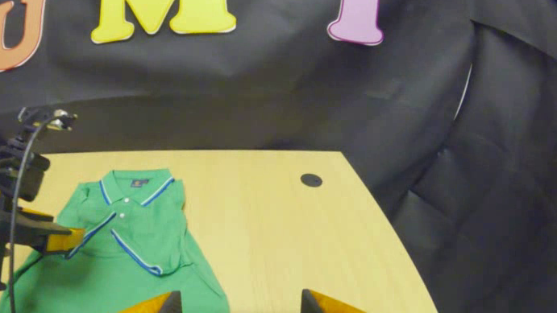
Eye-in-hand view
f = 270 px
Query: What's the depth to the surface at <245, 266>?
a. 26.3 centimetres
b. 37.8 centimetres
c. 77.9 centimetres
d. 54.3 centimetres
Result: b.
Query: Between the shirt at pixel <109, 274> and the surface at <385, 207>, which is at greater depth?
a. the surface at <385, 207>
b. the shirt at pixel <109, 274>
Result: a.
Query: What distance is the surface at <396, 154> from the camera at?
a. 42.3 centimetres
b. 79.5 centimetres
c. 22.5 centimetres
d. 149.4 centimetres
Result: b.
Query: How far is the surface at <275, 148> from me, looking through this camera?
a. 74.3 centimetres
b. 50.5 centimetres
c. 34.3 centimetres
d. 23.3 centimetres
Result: a.
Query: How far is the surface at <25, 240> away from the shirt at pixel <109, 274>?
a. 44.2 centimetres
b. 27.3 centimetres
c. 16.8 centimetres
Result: c.
